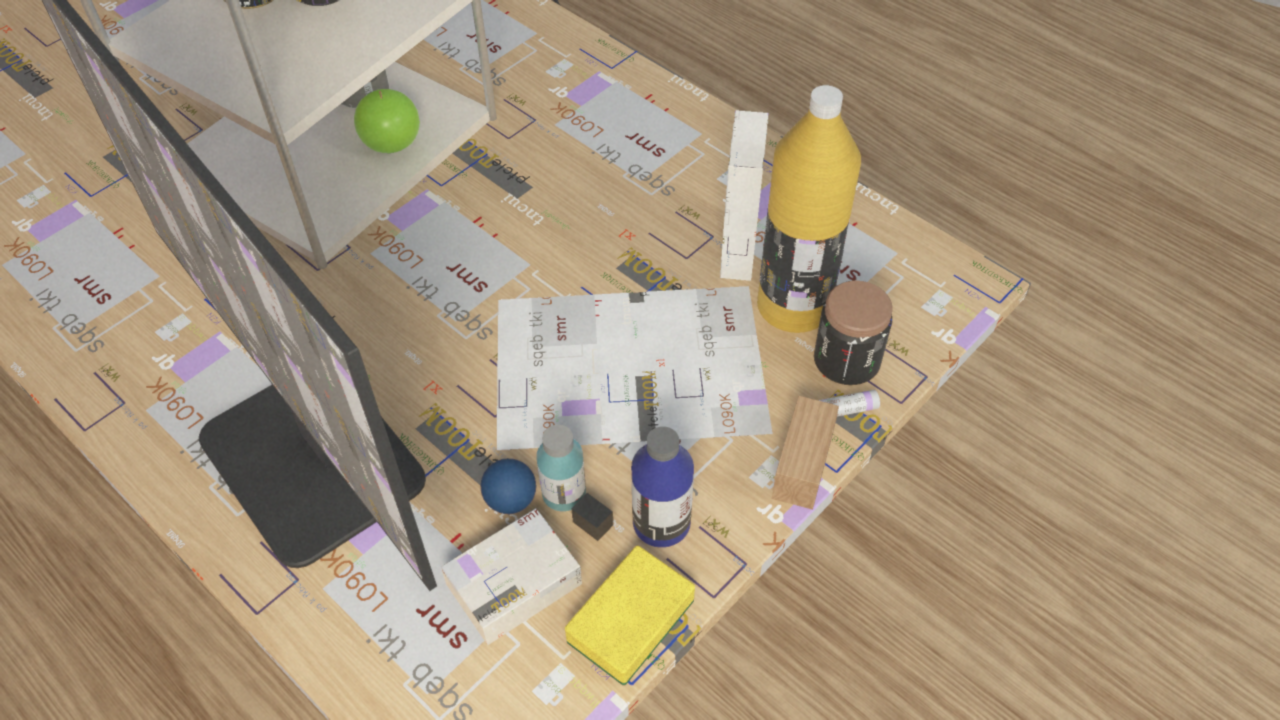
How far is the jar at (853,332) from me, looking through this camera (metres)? 1.21
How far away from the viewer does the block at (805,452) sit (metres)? 1.17
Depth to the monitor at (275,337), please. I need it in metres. 0.94
